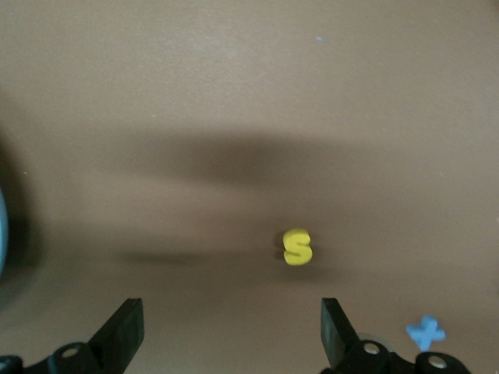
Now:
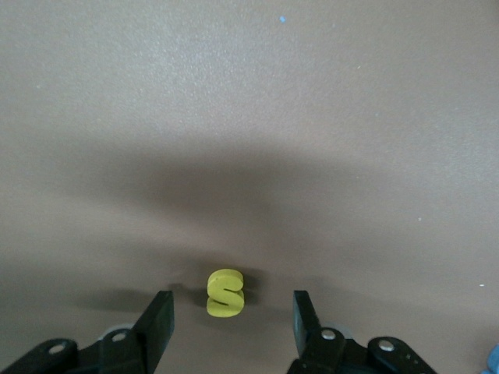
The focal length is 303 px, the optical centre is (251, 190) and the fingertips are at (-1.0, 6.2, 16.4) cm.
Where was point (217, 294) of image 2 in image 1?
[291, 248]
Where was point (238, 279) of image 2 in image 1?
[306, 235]
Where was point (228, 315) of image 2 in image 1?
[301, 263]
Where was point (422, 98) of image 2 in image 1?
[434, 80]
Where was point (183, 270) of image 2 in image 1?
[263, 231]
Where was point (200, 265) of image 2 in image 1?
[276, 226]
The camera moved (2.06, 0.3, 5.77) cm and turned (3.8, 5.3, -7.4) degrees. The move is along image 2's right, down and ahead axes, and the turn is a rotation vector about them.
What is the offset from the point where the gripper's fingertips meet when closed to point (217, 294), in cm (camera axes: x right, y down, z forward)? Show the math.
Match in image 1: (291, 248)
Lens distortion: small
Without the rotation = (291, 248) rotated by (-3.8, -5.3, 7.4) degrees = (254, 272)
Disparity in x = 254 − 217 = 37 px
Pixels from centre = 254 − 251 = 3 px
Depth = (focal length × move right − pixels from centre × move ahead) ÷ disparity = (303 × 2.06 − 3 × 5.77) ÷ 37 = (624.18 − 17.31) ÷ 37 = 606.87 ÷ 37 = 16.4 cm
Right of the camera = (x − centre x) × depth ÷ focal length = (217 − 251) × 16.4 ÷ 303 = -1.8 cm
Down from the camera = (y − centre y) × depth ÷ focal length = (294 − 190) × 16.4 ÷ 303 = 5.6 cm
Offset = (right, down, depth) − fingertips = (-1.8, 5.6, 16.4) − (-1.0, 6.2, 16.4) = (-0.8, -0.6, 0.0) cm
Between the fingers? yes
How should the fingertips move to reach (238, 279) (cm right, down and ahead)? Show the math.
Match in image 1: (306, 235)
Lens distortion: small
Without the rotation = (306, 235) rotated by (-3.8, -5.3, 7.4) degrees = (271, 260)
Disparity in x = 271 − 238 = 33 px
Pixels from centre = 271 − 251 = 20 px
Depth = (focal length × move right − pixels from centre × move ahead) ÷ disparity = (303 × 2.06 − 20 × 5.77) ÷ 33 = (624.18 − 115.4) ÷ 33 = 508.78 ÷ 33 = 15.4 cm
Right of the camera = (x − centre x) × depth ÷ focal length = (238 − 251) × 15.4 ÷ 303 = -0.7 cm
Down from the camera = (y − centre y) × depth ÷ focal length = (279 − 190) × 15.4 ÷ 303 = 4.5 cm
Offset = (right, down, depth) − fingertips = (-0.7, 4.5, 15.4) − (-1.0, 6.2, 16.4) = (0.3, -1.7, -1.0) cm
Between the fingers? maybe
